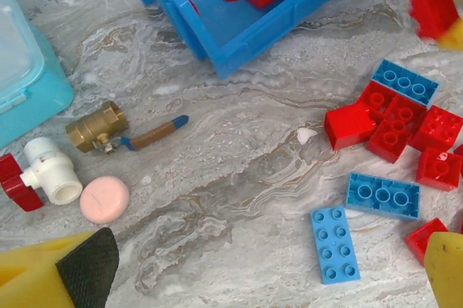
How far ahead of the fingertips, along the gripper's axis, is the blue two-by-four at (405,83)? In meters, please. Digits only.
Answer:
0.260
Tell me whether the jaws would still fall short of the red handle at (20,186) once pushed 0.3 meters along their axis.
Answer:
no
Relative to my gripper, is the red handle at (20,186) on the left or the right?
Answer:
left
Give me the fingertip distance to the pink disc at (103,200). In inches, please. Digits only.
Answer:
11.1
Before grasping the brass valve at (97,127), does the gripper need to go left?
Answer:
yes
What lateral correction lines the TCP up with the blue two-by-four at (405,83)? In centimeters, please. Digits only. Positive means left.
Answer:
-14.8
